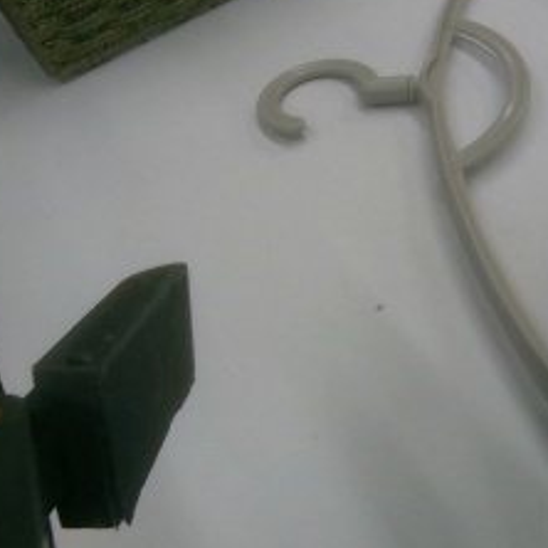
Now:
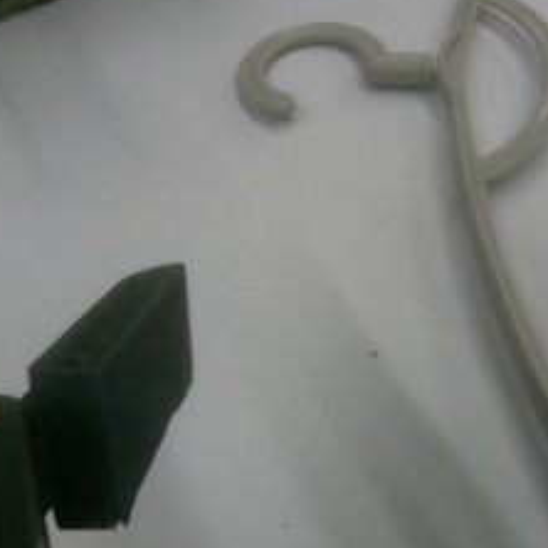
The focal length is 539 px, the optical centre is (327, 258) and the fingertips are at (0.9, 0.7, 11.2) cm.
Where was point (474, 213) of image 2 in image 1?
[453, 196]
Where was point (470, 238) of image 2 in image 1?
[453, 218]
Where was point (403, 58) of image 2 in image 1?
[391, 80]
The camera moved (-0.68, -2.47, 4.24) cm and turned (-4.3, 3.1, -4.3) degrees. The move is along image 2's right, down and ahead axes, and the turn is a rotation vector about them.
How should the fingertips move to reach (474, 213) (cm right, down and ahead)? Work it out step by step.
In image 1: (453, 196)
Lens distortion: small
With the camera's turn undone = (453, 196) rotated by (4.3, -3.1, 4.3) degrees = (430, 164)
Shift in y = 164 - 213 = -49 px
Pixels from centre = 164 - 258 = -94 px
Depth = (focal length · move down - pixels from centre · move ahead) / shift = (539 · (-2.47) - (-94) · 4.24) / (-49) = (-1331.33 - (-398.56)) / (-49) = -932.77 / (-49) = 19.0 cm
Right of the camera = (x - centre x) · depth / focal length = (474 - 327) · 19.0 / 539 = 5.2 cm
Down from the camera = (y - centre y) · depth / focal length = (213 - 258) · 19.0 / 539 = -1.6 cm
Offset = (right, down, depth) - fingertips = (5.2, -1.6, 19.0) - (0.9, 0.7, 11.2) = (4.3, -2.3, 7.8) cm
Between the fingers? no
